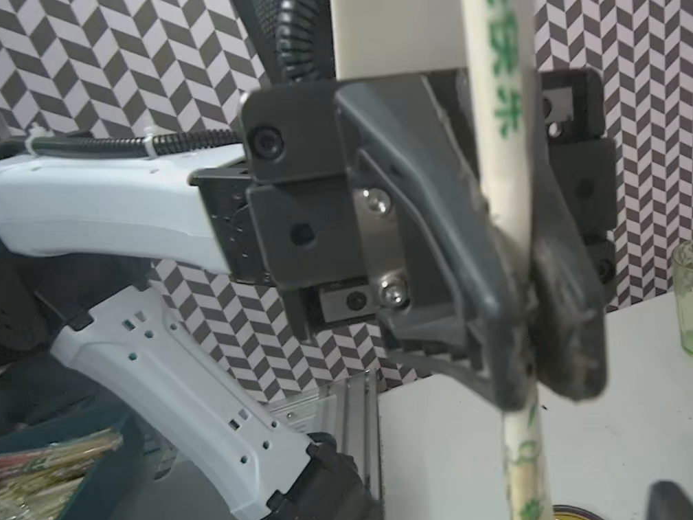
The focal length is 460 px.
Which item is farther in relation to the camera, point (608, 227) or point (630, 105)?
point (630, 105)

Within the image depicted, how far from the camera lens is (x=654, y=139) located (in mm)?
582

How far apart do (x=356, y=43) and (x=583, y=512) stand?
48.4 cm

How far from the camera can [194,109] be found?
60.9cm

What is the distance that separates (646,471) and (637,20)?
527 mm

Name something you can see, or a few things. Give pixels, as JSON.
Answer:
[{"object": "wrapped chopsticks", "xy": [494, 119]}]

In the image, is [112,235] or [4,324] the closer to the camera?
[112,235]

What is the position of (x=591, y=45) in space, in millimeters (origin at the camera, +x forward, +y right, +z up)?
(539, 319, 266)

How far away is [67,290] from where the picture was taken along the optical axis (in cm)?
37.9

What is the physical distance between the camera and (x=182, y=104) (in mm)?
608

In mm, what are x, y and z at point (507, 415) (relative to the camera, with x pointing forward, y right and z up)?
(70, 26, -23)

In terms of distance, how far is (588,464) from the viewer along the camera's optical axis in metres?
0.472

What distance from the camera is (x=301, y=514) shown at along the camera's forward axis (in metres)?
0.404

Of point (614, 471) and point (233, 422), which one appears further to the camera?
point (614, 471)

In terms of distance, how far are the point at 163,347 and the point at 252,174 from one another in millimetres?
314

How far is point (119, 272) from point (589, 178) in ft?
1.172

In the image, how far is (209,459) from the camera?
41.0cm

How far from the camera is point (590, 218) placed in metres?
0.122
